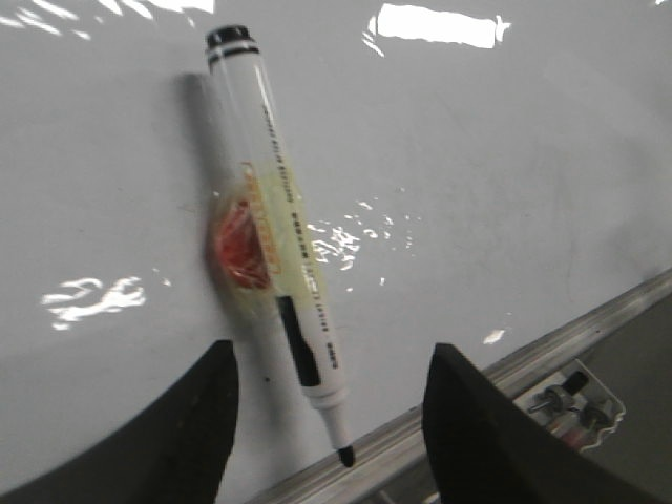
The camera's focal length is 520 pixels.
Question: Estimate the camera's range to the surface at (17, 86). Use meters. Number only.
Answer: 0.135

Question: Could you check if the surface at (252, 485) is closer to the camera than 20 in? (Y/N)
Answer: Y

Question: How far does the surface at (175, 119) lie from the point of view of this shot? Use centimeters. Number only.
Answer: 16.2

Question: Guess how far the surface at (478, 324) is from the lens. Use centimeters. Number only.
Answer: 25.8

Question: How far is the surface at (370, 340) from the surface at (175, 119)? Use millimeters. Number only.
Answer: 112

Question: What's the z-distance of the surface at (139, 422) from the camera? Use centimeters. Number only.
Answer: 7.8

